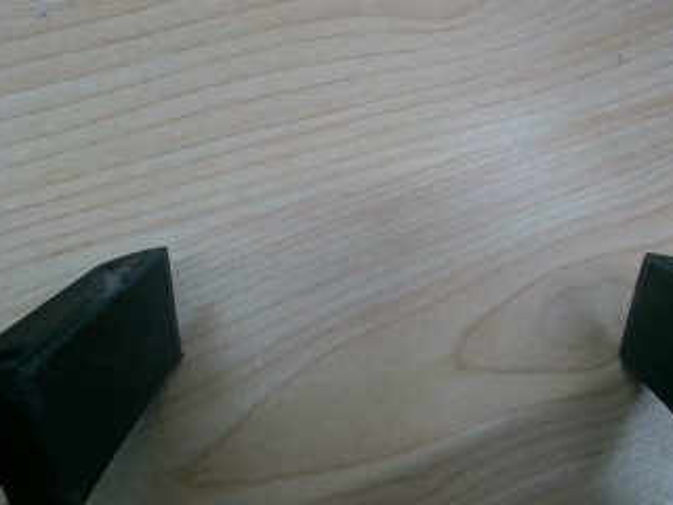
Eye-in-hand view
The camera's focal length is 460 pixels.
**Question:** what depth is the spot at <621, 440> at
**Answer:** 85 millimeters

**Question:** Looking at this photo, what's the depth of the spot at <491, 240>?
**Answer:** 104 millimeters

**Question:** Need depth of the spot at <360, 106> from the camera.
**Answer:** 121 millimeters

